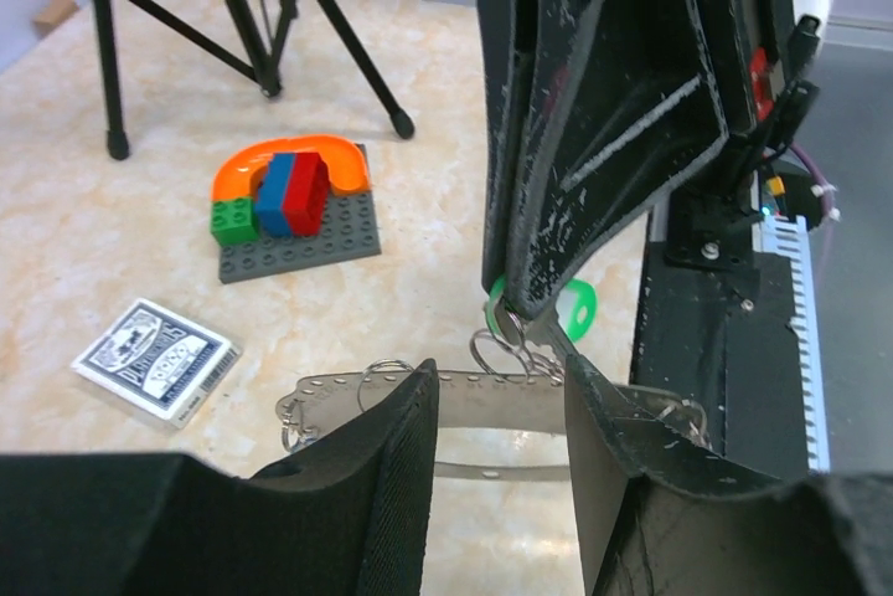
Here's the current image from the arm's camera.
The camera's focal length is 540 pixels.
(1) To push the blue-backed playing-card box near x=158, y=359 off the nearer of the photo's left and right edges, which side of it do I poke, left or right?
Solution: right
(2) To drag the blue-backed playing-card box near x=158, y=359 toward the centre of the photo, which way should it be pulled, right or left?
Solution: right
